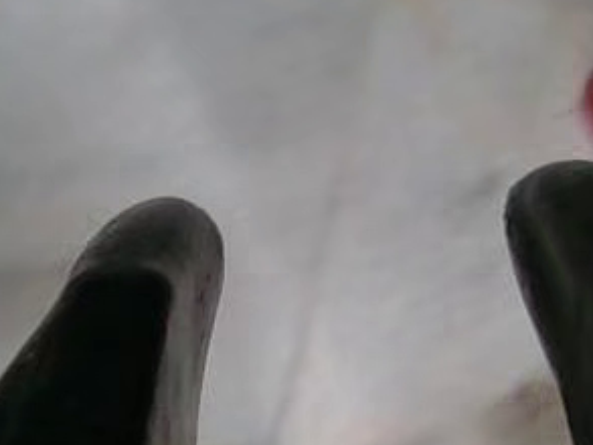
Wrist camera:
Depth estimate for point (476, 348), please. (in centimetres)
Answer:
66.2 centimetres.
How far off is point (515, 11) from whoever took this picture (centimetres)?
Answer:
69.5 centimetres.
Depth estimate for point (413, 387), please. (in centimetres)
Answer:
65.6 centimetres.
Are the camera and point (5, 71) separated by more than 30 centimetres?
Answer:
Yes.
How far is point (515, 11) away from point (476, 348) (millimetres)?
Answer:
283 millimetres.
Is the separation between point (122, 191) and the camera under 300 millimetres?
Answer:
No.
